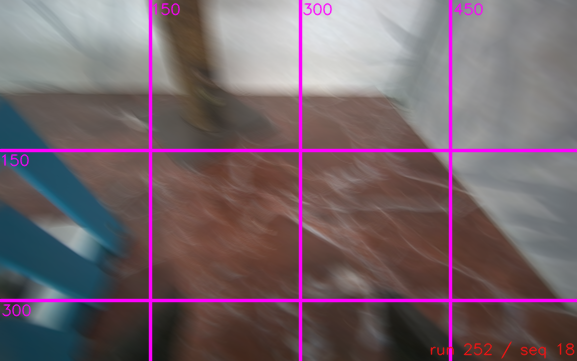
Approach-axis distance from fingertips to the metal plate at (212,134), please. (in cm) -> 22.1
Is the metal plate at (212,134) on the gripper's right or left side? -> left
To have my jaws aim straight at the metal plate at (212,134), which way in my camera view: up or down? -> up
